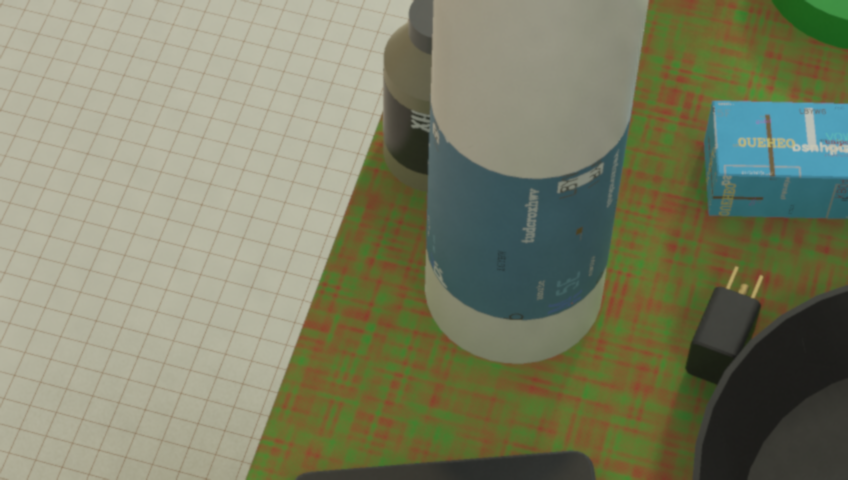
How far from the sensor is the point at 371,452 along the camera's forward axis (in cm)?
102.9

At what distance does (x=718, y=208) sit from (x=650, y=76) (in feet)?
0.31

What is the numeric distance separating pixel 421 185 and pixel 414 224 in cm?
2.2

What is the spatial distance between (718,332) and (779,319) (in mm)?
30

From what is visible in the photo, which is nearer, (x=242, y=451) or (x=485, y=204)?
(x=485, y=204)

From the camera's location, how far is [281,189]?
2.17m

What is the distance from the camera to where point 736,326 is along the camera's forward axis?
1.03 m

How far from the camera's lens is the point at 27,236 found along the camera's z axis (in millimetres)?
2134

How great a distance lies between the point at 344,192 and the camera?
7.117 ft

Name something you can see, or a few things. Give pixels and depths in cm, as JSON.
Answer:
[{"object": "charger", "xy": [723, 330], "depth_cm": 103.4}]

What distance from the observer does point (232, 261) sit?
2122mm

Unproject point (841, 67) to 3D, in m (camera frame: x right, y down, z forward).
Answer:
(0.222, -0.092, 1.162)

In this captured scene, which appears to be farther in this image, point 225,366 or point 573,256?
point 225,366

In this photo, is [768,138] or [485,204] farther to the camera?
[768,138]

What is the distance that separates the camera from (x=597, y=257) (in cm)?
101.1

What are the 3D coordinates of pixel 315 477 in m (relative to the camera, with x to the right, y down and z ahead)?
(-0.050, 0.110, 1.012)

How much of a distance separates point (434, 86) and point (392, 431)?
0.622 ft

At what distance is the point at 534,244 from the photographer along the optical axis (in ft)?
3.19
